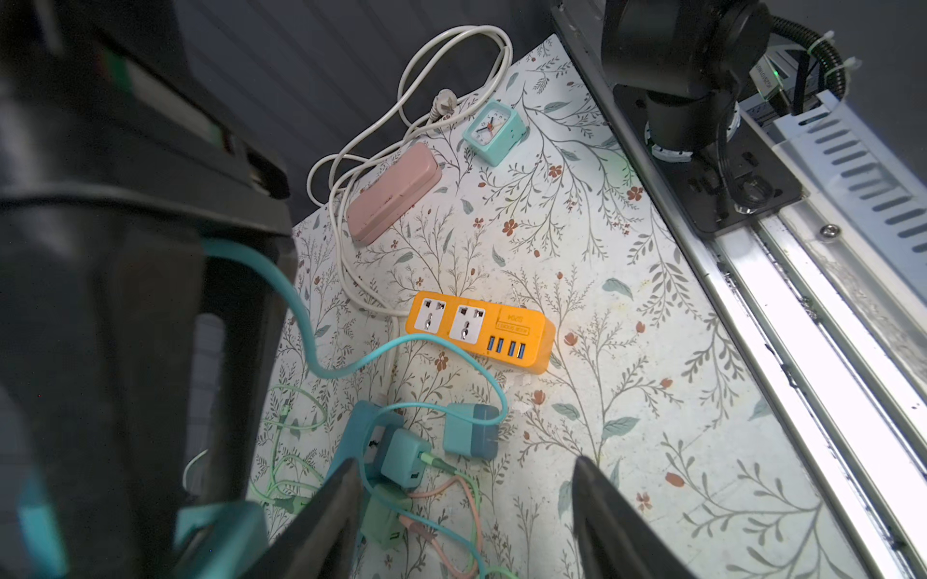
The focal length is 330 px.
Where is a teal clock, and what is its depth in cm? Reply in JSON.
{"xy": [494, 130], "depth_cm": 40.9}
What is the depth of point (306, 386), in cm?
46.6
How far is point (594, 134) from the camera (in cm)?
36.0
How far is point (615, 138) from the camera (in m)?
0.34
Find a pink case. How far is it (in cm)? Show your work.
Pixel: (394, 192)
Endpoints: (350, 233), (433, 156)
Size in the image = √((433 − 350)² + (233 − 156)²) = 113 px
Physical size ≈ 16.5 cm
Distance from the camera = focal length × physical size / size in the image = 330 × 16.5 / 113 = 48.2 cm
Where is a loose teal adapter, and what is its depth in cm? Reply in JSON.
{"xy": [470, 432], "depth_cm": 28.4}
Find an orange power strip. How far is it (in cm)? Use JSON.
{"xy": [477, 326], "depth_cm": 31.5}
